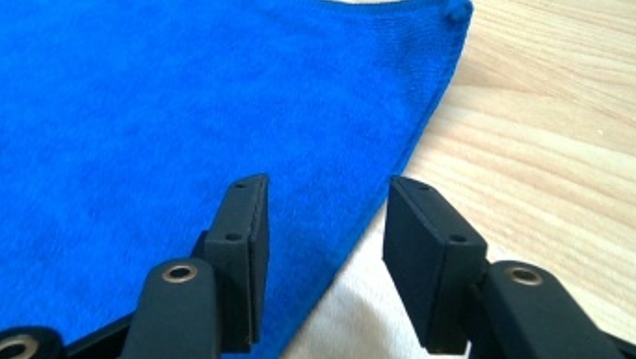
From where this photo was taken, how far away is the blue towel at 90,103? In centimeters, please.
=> 17.8 cm.
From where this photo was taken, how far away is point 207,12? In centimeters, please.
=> 21.7 cm.
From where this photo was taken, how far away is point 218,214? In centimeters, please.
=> 8.6 cm.
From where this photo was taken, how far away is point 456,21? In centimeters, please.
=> 16.5 cm.
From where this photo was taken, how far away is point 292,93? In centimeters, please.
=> 18.0 cm.
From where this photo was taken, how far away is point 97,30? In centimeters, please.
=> 20.8 cm.
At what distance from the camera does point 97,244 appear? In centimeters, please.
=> 13.8 cm.
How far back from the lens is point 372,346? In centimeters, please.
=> 12.3 cm.
